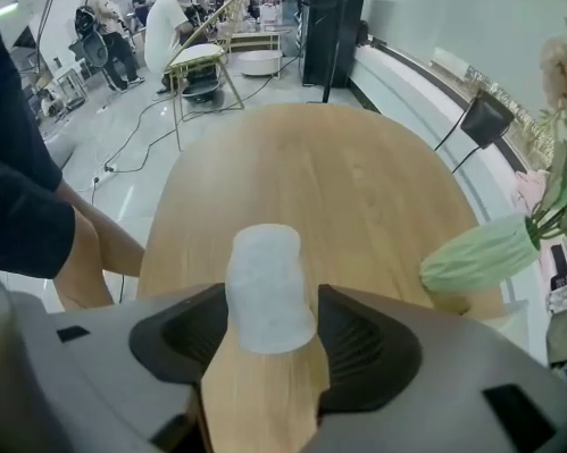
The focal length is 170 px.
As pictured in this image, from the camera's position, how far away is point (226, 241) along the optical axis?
187 millimetres

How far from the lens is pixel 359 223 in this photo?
0.653 feet

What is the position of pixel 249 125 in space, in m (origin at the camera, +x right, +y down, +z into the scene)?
(-0.062, -0.183, 0.275)

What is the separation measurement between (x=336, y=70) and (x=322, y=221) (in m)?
1.65

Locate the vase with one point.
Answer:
(478, 252)

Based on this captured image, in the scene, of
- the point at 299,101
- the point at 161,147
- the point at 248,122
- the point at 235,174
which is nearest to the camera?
the point at 235,174

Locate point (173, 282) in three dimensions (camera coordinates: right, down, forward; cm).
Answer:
(-11.8, 6.4, 16.5)

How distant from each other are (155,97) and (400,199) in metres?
2.15

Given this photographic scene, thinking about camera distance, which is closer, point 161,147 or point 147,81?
point 161,147

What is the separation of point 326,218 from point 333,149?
4.98 inches

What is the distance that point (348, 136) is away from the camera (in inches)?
10.44

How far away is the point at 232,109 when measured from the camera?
1032 millimetres

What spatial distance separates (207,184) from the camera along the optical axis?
0.22 meters

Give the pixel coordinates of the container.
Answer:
(269, 286)

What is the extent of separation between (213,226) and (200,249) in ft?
0.10

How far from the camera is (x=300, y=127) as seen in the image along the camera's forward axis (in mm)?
272

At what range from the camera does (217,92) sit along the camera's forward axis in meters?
1.14

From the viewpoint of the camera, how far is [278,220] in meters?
0.20

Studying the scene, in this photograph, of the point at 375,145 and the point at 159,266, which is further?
the point at 375,145
